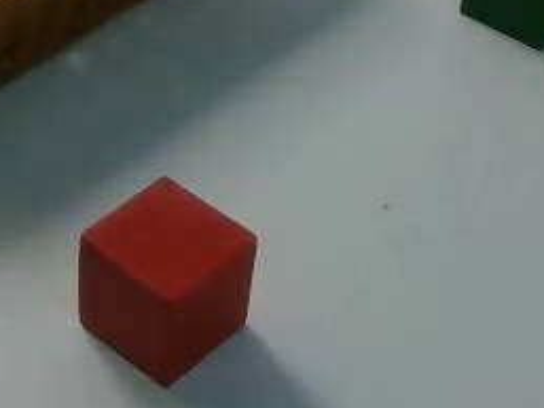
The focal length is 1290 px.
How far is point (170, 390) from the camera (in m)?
0.499
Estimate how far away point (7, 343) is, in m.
0.515
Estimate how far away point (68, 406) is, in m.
0.493
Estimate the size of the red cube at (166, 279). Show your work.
Actual size ~ 7.3 cm
Endpoints: (93, 224), (235, 331)
Size in the image = sqrt((235 - 93)**2 + (331 - 224)**2) = 178 px
